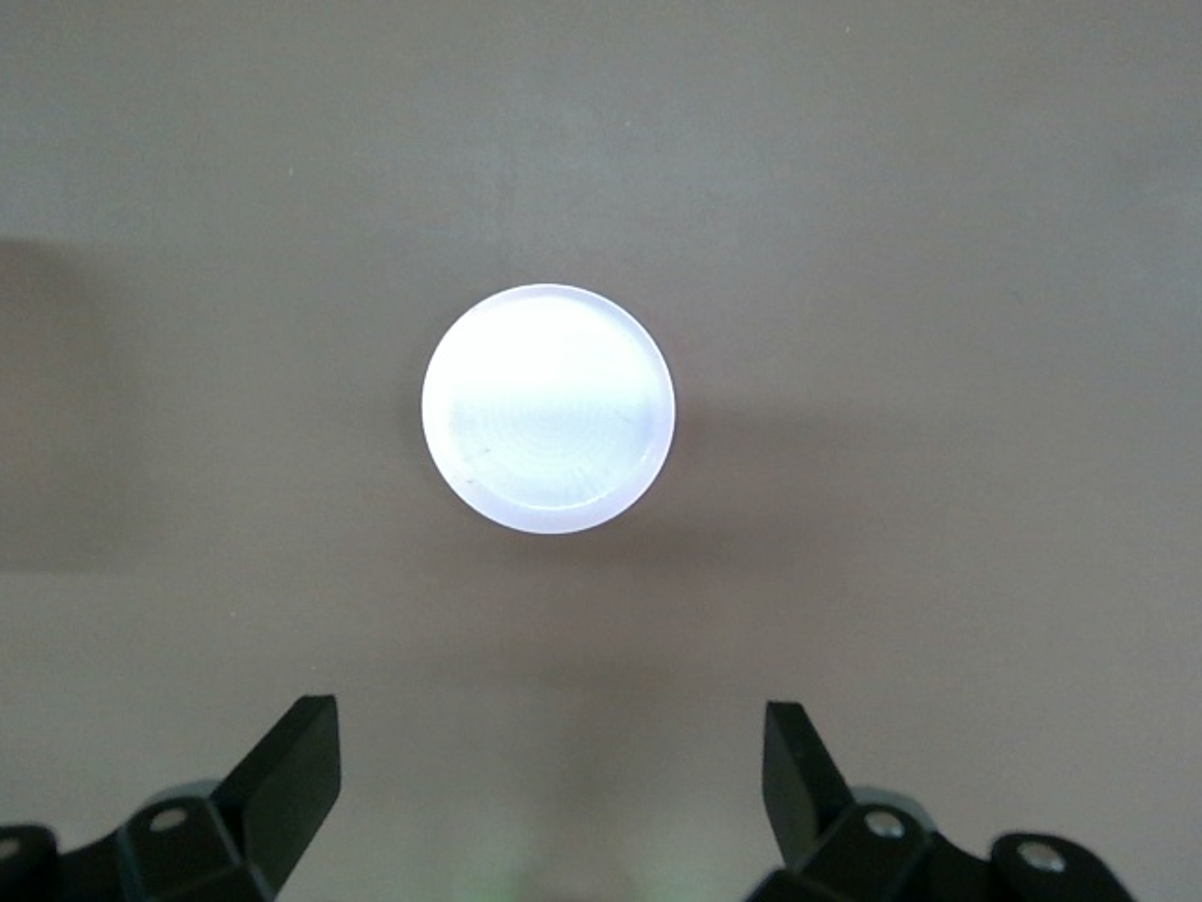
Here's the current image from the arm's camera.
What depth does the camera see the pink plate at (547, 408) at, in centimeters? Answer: ~54.7 cm.
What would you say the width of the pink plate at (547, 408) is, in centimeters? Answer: ~18.8 cm.
